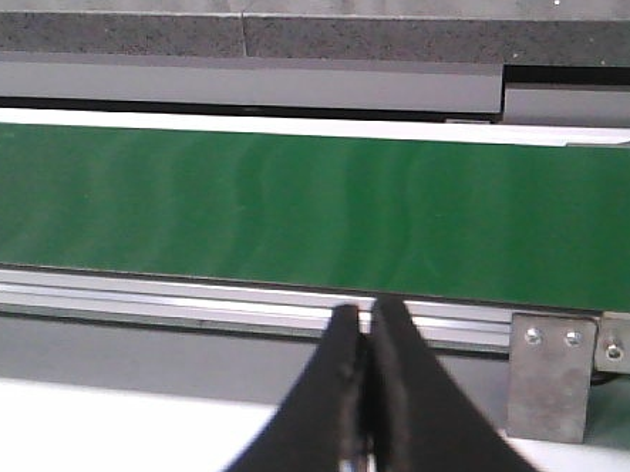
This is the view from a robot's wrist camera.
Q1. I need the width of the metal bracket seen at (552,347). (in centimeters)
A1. roughly 3.3 cm

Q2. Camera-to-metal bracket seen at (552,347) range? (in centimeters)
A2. roughly 29.3 cm

